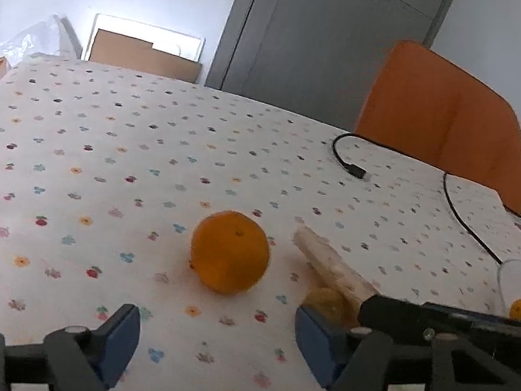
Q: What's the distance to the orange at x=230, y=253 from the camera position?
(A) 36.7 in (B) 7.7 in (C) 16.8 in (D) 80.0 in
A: B
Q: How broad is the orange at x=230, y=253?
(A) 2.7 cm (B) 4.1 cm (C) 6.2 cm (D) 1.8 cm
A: B
